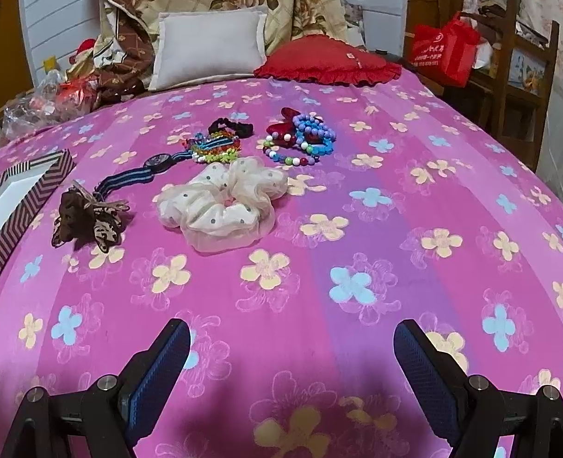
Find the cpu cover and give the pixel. Cpu cover not visible.
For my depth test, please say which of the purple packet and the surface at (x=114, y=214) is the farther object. Not in view.
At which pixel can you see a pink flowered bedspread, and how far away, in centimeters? (x=377, y=241), 25.3 cm
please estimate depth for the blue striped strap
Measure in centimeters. 33.9 cm.
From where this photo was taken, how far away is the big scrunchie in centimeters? 26.0 cm.
